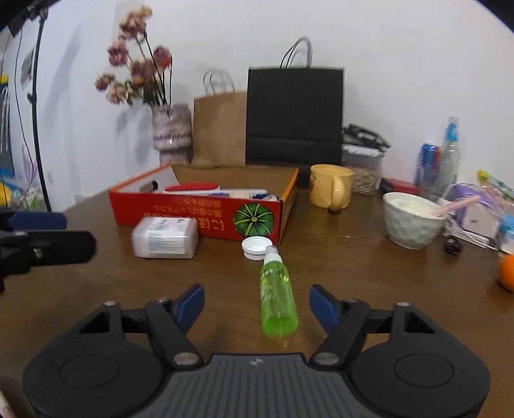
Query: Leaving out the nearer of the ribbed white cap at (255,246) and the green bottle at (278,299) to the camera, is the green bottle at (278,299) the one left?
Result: No
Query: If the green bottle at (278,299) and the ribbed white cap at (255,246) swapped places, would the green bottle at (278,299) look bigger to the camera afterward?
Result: No
